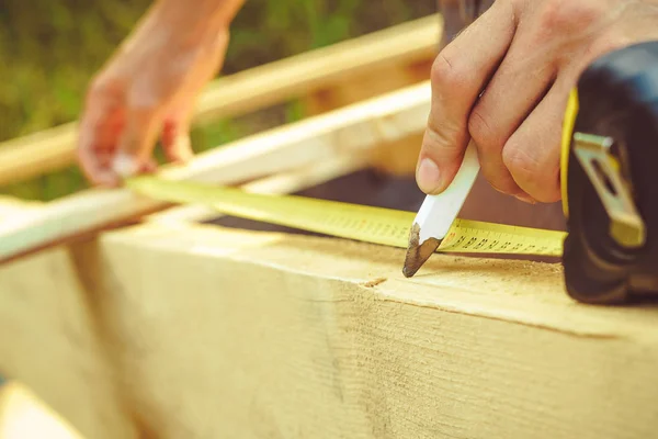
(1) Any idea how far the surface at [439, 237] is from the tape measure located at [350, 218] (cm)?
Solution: 10.6 cm
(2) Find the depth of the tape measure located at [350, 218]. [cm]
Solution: 59.1 cm
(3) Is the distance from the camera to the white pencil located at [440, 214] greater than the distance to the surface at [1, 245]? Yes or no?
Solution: no
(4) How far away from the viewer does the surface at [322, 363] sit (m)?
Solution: 0.521 m
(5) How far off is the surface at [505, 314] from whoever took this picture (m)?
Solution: 0.417 m
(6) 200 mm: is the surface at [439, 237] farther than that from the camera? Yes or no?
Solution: yes
